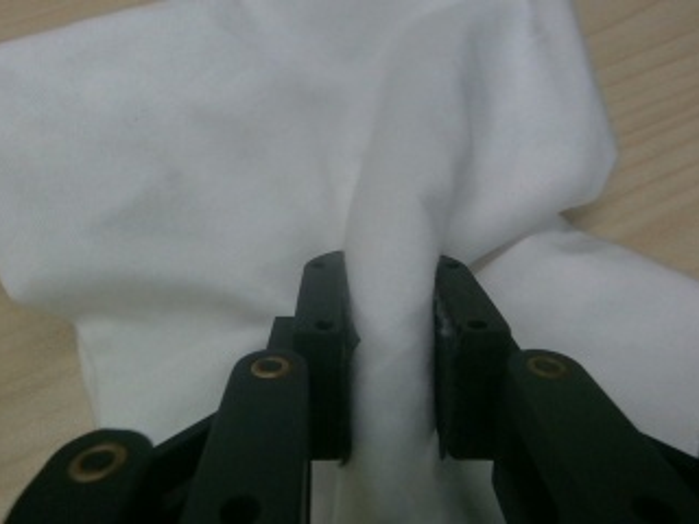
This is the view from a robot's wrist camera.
line length pixel [608, 365] to the white cloth at [202, 186] ... 9.1 cm
pixel [199, 97] → pixel [359, 284] length ... 5.7 cm
depth to the white cloth at [202, 186] ... 10.0 cm
pixel [199, 97] depth ... 10.6 cm
depth reading for pixel [143, 149] ... 9.7 cm
